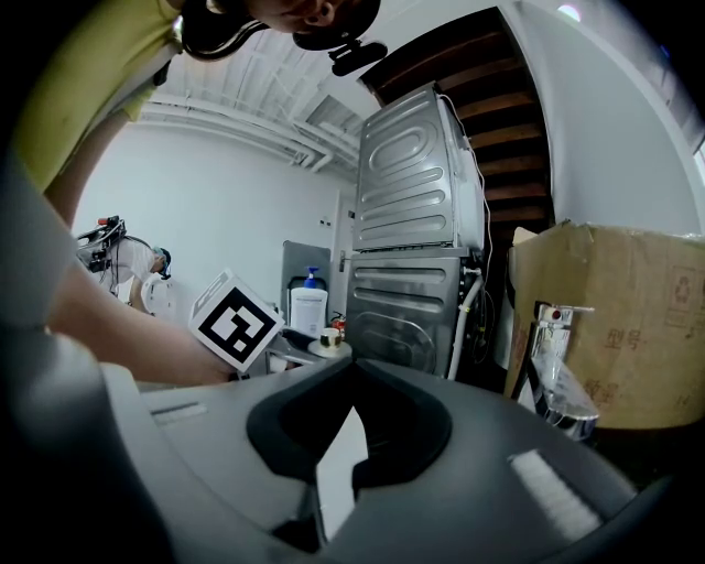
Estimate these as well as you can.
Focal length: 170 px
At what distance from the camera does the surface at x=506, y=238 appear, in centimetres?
150.1 cm
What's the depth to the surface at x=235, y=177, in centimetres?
143.4 cm
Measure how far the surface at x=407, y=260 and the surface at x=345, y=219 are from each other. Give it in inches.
84.2 in
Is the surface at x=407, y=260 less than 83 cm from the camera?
Yes
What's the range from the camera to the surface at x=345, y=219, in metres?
2.520 m
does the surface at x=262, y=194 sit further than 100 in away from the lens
No
